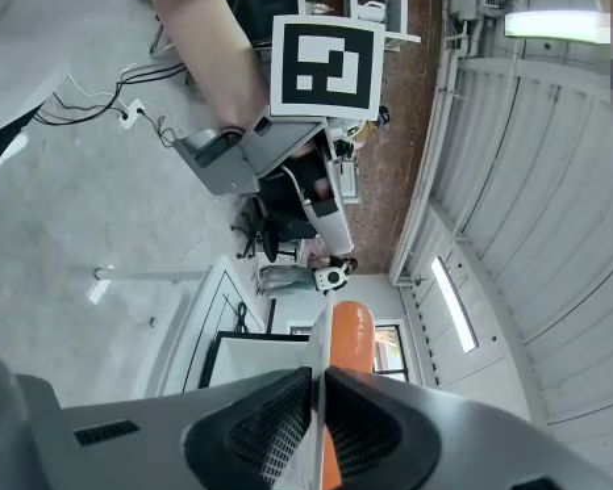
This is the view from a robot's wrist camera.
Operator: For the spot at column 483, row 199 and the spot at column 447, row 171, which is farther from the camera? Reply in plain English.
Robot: Looks like the spot at column 447, row 171.
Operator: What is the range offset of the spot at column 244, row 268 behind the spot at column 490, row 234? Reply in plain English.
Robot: The gap is 1.06 m.
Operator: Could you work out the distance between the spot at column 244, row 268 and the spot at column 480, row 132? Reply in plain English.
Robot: I'd say 3.38 m.
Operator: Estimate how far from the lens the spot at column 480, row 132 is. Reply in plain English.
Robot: Around 1.64 m.
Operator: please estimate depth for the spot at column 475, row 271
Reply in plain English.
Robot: Close to 1.67 m.
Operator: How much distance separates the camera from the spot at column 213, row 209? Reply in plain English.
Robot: 2.00 m or so.
